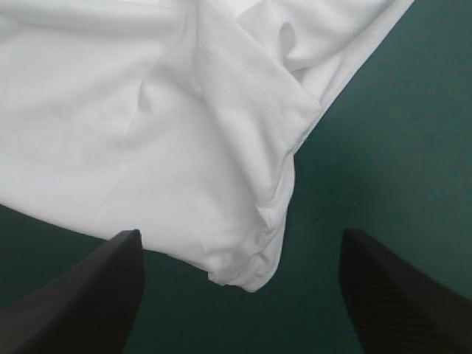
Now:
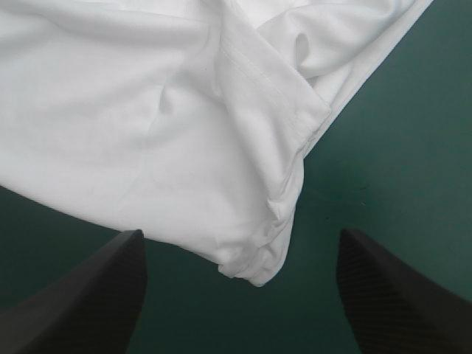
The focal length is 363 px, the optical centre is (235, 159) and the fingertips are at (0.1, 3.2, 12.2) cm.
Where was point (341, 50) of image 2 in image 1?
[331, 39]
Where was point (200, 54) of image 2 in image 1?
[178, 45]
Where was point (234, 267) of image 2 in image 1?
[226, 275]
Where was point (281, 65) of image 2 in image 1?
[264, 59]
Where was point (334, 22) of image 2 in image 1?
[323, 8]
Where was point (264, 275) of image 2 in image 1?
[257, 281]
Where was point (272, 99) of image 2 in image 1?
[256, 97]
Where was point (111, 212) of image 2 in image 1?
[92, 218]
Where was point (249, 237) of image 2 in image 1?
[239, 243]
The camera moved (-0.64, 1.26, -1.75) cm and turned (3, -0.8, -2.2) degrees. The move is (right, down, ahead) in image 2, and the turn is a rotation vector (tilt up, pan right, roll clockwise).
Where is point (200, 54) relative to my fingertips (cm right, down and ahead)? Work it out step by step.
Match in image 1: (178, 45)
Lens distortion: small
With the camera's turn undone = (178, 45) rotated by (-3, 0.8, 2.2) degrees = (188, 64)
Parallax in x = 188 - 200 = -12 px
Pixels from centre = 188 - 235 = -47 px
Depth = (focal length · move right - pixels from centre · move ahead) / parallax = (363 · (-0.64) - (-47) · (-1.75)) / (-12) = (-232.32 - 82.25) / (-12) = -314.57 / (-12) = 26.2 cm
Right of the camera = (x - centre x) · depth / focal length = (200 - 235) · 26.2 / 363 = -2.5 cm
Down from the camera = (y - centre y) · depth / focal length = (54 - 159) · 26.2 / 363 = -7.6 cm
Offset = (right, down, depth) - fingertips = (-2.5, -7.6, 26.2) - (0.1, 3.2, 12.2) = (-2.6, -10.8, 14.0) cm
Between the fingers? no
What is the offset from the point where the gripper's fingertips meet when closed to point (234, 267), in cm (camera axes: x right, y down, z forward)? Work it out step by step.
Match in image 1: (226, 275)
Lens distortion: small
With the camera's turn undone = (226, 275) rotated by (-3, 0.8, 2.2) degrees = (226, 296)
Parallax in y = 296 - 267 = 29 px
Pixels from centre = 296 - 159 = 137 px
Depth = (focal length · move down - pixels from centre · move ahead) / parallax = (363 · 1.26 - 137 · (-1.75)) / 29 = (457.38 - (-239.75)) / 29 = 697.13 / 29 = 24.0 cm
Right of the camera = (x - centre x) · depth / focal length = (234 - 235) · 24.0 / 363 = -0.1 cm
Down from the camera = (y - centre y) · depth / focal length = (267 - 159) · 24.0 / 363 = 7.1 cm
Offset = (right, down, depth) - fingertips = (-0.1, 7.1, 24.0) - (0.1, 3.2, 12.2) = (-0.2, 3.9, 11.8) cm
Between the fingers? no
